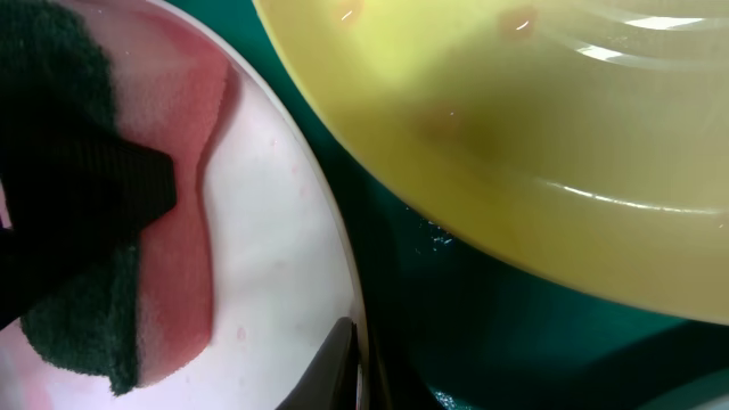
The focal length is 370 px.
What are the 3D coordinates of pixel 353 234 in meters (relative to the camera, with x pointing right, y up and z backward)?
(-0.002, -0.008, -0.100)

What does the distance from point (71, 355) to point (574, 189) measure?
0.13 m

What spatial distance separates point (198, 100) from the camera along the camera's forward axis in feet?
0.34

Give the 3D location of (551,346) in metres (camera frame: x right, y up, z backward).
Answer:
(0.046, -0.034, -0.088)

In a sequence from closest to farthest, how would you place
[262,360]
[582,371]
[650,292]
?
[650,292] → [582,371] → [262,360]

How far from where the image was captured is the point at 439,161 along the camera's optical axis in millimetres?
86

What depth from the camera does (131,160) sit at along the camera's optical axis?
0.296ft

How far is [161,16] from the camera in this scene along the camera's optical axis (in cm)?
10.7

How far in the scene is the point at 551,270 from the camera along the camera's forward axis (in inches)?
2.70

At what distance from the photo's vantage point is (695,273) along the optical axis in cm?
6.5

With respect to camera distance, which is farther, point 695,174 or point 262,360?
point 262,360

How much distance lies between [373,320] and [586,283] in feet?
0.18

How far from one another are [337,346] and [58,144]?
7.1 cm

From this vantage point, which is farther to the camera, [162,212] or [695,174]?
[162,212]

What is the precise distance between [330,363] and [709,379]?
0.258ft

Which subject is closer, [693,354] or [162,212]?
[693,354]

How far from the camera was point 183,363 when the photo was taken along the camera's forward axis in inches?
4.58

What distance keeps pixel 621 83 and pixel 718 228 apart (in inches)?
1.31

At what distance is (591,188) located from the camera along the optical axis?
0.260 feet

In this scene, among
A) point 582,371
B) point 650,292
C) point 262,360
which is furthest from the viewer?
point 262,360

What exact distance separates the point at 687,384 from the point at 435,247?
0.197 ft

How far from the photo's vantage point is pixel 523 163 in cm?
8.3

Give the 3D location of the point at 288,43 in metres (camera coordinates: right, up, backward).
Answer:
(-0.016, 0.035, -0.080)
